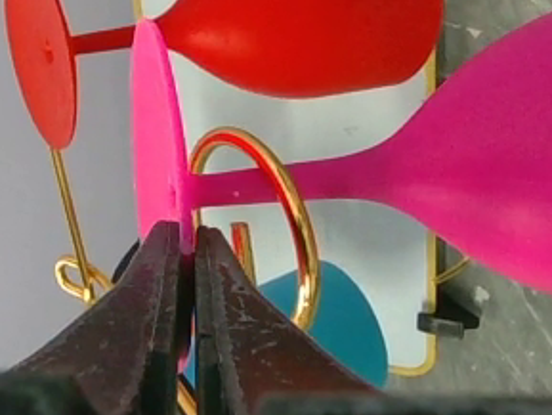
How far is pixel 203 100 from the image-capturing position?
0.537m

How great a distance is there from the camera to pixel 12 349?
0.650 m

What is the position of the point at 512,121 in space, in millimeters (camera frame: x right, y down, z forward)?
(50, -19, 164)

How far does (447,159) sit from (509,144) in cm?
1.3

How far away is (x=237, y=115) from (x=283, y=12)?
9.45 inches

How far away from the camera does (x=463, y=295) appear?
21.57 inches

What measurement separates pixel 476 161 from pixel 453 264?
0.389 m

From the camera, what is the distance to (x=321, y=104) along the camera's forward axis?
50.5cm

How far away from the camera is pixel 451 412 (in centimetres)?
4.0

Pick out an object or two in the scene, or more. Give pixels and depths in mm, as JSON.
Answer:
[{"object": "gold scroll", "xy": [306, 243], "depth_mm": 154}]

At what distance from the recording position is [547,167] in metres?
0.163

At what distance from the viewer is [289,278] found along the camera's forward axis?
444 millimetres

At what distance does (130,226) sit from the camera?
672 millimetres

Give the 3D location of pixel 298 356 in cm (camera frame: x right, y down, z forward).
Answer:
(0.2, 1.6, 8.5)

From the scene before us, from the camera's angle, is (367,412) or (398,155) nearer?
(367,412)

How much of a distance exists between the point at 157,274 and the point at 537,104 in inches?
3.68

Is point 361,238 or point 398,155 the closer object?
point 398,155

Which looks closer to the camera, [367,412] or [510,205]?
[367,412]
